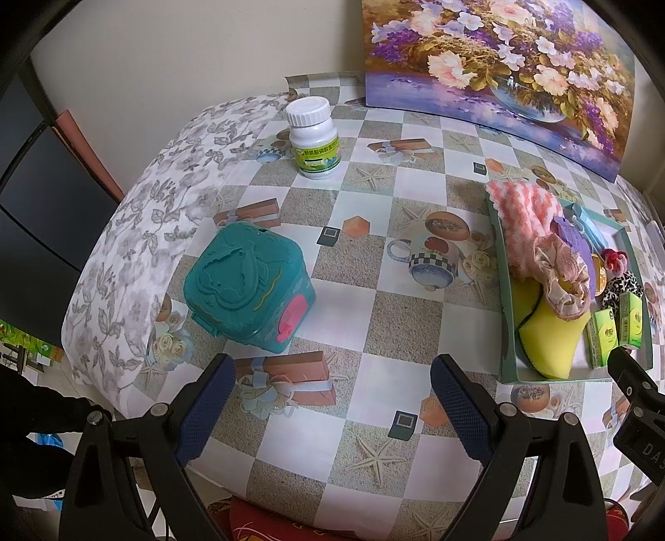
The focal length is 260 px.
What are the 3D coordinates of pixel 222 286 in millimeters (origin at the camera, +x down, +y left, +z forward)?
(0, 75, 164)

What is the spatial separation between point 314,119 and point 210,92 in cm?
55.2

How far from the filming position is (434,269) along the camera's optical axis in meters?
0.242

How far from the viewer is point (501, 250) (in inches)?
8.43

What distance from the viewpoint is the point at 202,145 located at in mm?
424

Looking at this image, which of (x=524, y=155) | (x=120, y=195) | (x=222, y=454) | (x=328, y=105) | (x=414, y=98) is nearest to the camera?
(x=222, y=454)

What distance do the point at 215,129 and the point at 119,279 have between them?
376mm

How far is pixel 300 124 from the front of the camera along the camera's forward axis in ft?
0.784

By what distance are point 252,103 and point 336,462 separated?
26.97 inches

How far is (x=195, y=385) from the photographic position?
0.265ft

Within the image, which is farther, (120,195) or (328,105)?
(120,195)

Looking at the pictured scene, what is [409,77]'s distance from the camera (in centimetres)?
32.0

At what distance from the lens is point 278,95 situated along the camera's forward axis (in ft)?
1.557

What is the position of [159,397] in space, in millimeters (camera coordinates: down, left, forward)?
(126, 196, 222)

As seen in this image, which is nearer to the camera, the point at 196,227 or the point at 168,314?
the point at 168,314

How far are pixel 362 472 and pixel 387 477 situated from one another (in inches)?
0.86

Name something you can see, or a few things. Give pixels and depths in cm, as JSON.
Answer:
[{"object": "pink latch", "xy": [292, 318], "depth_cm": 20.9}, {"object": "tray", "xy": [509, 333], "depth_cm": 18.0}, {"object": "white pill bottle", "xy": [314, 137], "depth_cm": 25.5}]

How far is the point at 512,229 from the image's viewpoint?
20.7 cm
